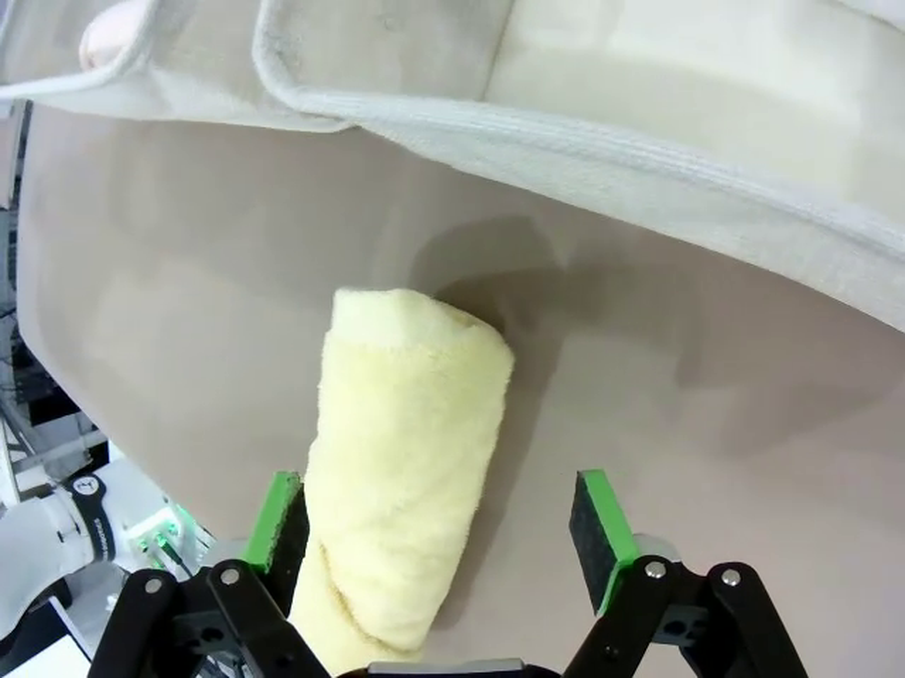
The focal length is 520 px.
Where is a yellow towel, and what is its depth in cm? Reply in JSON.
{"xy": [416, 370], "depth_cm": 17.2}
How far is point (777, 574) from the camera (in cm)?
18.8
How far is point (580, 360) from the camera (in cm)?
21.6
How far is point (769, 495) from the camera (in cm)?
18.6
